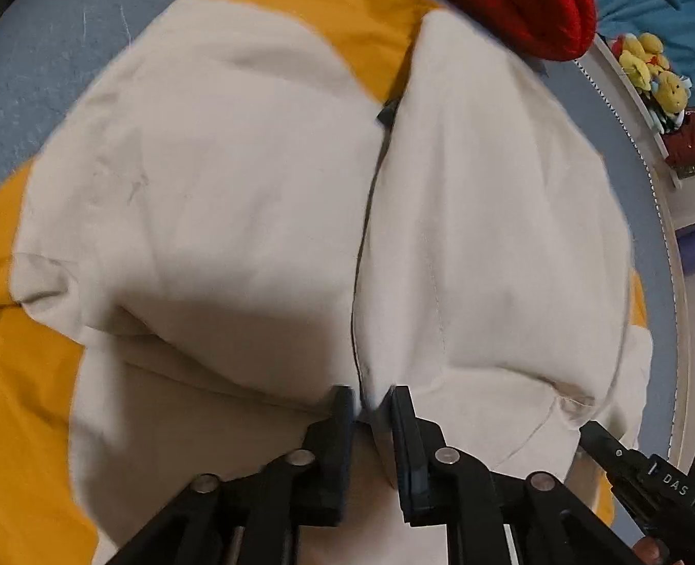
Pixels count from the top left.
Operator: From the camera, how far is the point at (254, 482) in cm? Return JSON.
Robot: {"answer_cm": 6.7}
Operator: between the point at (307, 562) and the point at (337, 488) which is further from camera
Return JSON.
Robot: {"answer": "point at (307, 562)"}
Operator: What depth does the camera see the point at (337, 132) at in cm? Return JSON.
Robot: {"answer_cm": 14.1}
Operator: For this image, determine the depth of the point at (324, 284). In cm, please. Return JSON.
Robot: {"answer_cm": 12.4}
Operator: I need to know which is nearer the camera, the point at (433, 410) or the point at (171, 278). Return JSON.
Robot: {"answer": "point at (171, 278)"}
